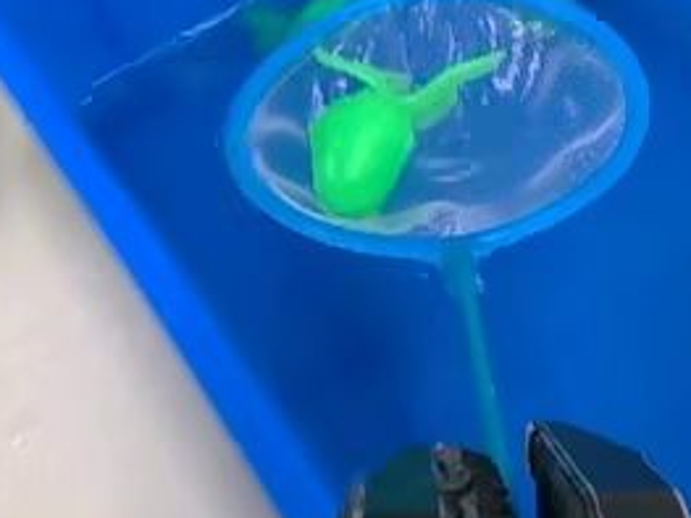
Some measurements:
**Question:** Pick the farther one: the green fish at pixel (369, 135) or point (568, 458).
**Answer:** It would be the green fish at pixel (369, 135).

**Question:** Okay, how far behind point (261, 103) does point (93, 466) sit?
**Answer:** Close to 5.2 centimetres.

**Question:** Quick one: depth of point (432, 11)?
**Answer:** 21.1 centimetres.

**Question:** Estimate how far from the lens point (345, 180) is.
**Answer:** The depth is 20.2 centimetres.

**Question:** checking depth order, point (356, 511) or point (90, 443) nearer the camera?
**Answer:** Point (356, 511).

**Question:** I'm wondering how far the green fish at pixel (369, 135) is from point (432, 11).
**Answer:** Approximately 2.8 centimetres.

